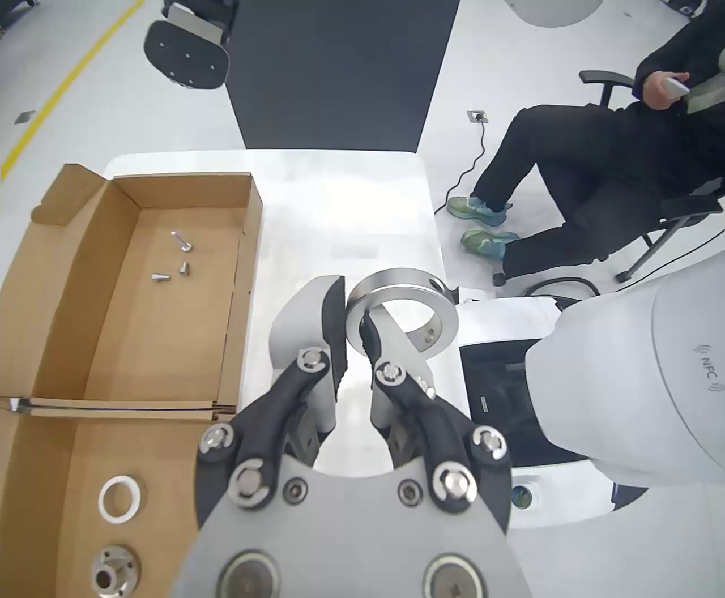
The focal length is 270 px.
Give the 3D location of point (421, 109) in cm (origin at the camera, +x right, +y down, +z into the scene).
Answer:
(26.3, -75.7, 102.9)

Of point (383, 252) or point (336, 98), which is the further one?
point (336, 98)

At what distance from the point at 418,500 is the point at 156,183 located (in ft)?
1.67

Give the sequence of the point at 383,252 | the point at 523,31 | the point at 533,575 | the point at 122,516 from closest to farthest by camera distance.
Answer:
the point at 122,516
the point at 383,252
the point at 533,575
the point at 523,31

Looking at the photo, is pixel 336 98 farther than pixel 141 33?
No

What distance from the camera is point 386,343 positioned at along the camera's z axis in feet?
0.35

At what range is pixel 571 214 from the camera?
861mm

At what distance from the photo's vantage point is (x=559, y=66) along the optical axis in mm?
2095

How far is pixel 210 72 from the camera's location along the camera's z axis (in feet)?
0.66

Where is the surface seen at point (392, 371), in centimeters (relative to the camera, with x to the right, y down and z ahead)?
(1.3, 2.3, 8.9)

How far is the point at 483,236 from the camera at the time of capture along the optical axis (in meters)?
1.16

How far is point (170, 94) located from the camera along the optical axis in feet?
5.50

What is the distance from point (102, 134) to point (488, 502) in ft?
7.74

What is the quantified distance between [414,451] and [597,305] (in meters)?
0.35

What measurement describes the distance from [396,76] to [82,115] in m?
2.03

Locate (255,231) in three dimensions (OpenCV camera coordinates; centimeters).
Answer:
(-14.6, -10.6, 40.3)

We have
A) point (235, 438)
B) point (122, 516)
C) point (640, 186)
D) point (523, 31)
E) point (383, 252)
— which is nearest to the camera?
point (235, 438)

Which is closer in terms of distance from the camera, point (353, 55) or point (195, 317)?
point (195, 317)

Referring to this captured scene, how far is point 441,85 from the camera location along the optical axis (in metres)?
1.82

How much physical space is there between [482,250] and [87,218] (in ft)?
4.05

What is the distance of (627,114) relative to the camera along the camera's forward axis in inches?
30.19

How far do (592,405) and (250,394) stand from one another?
1.280ft

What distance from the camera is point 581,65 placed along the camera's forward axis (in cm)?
214.1
